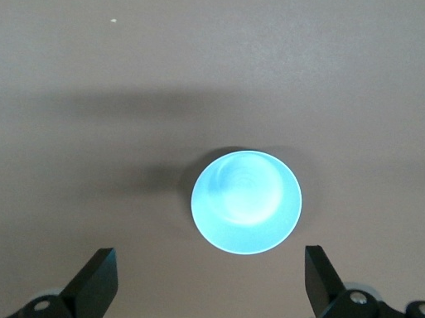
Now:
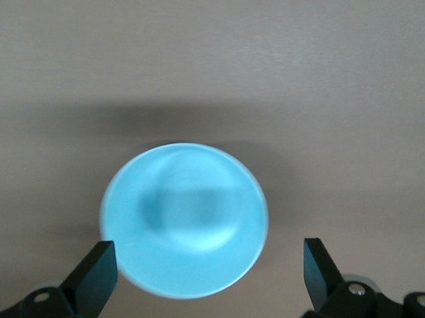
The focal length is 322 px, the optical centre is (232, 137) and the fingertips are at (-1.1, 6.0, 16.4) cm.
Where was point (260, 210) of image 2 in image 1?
[297, 194]
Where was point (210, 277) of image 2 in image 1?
[260, 240]
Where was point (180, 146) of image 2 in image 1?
[237, 151]
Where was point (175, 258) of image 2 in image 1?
[234, 228]
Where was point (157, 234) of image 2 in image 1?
[221, 212]
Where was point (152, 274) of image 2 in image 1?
[220, 238]
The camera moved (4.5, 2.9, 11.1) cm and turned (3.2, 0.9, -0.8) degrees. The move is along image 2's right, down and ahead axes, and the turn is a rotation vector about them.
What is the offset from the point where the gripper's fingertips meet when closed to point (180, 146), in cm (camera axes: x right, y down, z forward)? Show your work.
Same point in image 1: (237, 151)
Lens distortion: small
Corrected for the turn = (237, 151) rotated by (-3.2, -0.9, 0.8) degrees = (232, 169)
Disparity in x = 232 - 180 = 52 px
Pixels from centre = 232 - 232 = 0 px
Depth = (focal length * move right - pixels from centre * move ahead) / disparity = (322 * 4.5 - 0 * 11.1) / 52 = (1449 - 0) / 52 = 1449 / 52 = 27.9 cm
Right of the camera = (x - centre x) * depth / focal length = (180 - 232) * 27.9 / 322 = -4.5 cm
Down from the camera = (y - centre y) * depth / focal length = (146 - 137) * 27.9 / 322 = 0.8 cm
From the fingertips = (right, down, depth) - fingertips = (-4.5, 0.8, 27.9) - (-1.1, 6.0, 16.4) = (-3.4, -5.2, 11.5) cm
Between the fingers? no
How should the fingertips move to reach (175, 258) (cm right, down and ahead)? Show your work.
Same point in image 1: (234, 228)
Lens distortion: small
Corrected for the turn = (234, 228) rotated by (-3.2, -0.9, 0.8) degrees = (228, 248)
Disparity in x = 228 - 175 = 53 px
Pixels from centre = 228 - 232 = -4 px
Depth = (focal length * move right - pixels from centre * move ahead) / disparity = (322 * 4.5 - (-4) * 11.1) / 53 = (1449 - (-44.4)) / 53 = 1493.4 / 53 = 28.2 cm
Right of the camera = (x - centre x) * depth / focal length = (175 - 232) * 28.2 / 322 = -5.0 cm
Down from the camera = (y - centre y) * depth / focal length = (258 - 137) * 28.2 / 322 = 10.6 cm
From the fingertips = (right, down, depth) - fingertips = (-5.0, 10.6, 28.2) - (-1.1, 6.0, 16.4) = (-3.9, 4.6, 11.8) cm
Between the fingers? no
